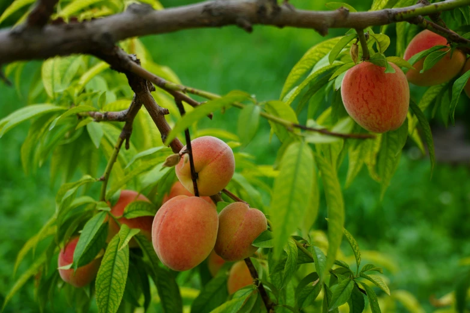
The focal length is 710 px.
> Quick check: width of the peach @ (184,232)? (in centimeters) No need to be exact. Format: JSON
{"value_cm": 6}
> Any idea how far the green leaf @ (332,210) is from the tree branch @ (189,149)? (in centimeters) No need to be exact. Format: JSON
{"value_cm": 15}
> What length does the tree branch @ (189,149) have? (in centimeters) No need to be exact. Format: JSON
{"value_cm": 9}
